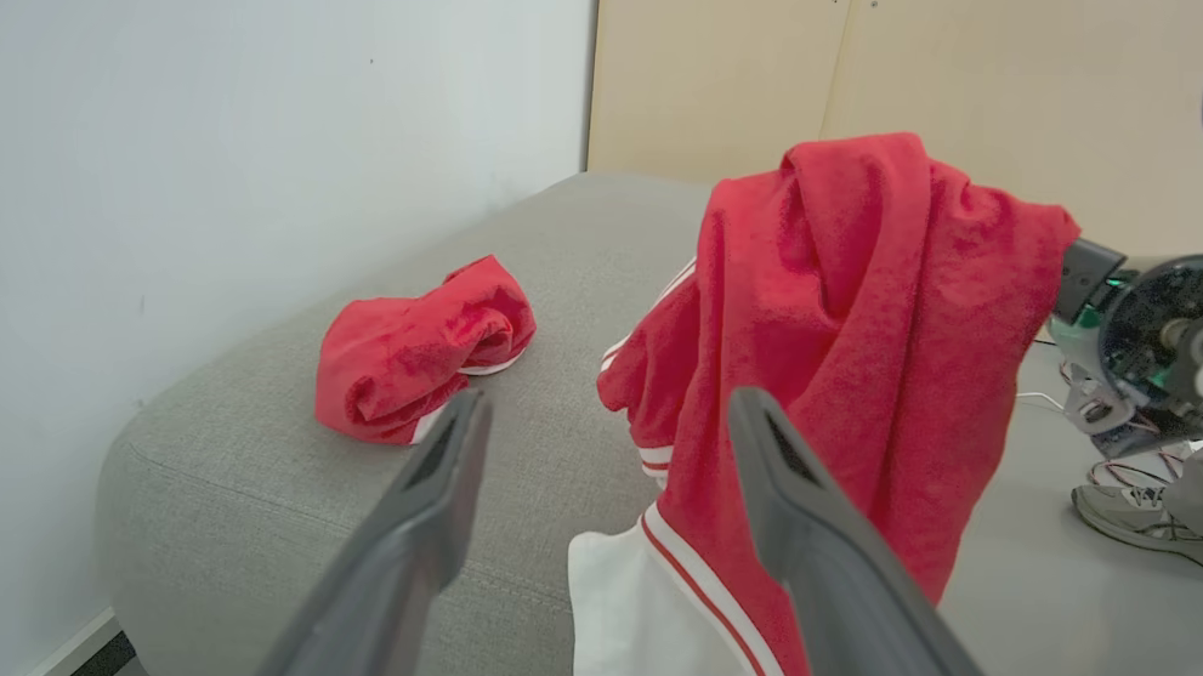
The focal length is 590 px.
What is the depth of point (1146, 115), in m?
1.100
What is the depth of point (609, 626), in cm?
26.9
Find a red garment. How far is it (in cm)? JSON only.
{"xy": [403, 344], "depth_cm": 34.8}
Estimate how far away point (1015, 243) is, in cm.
18.0
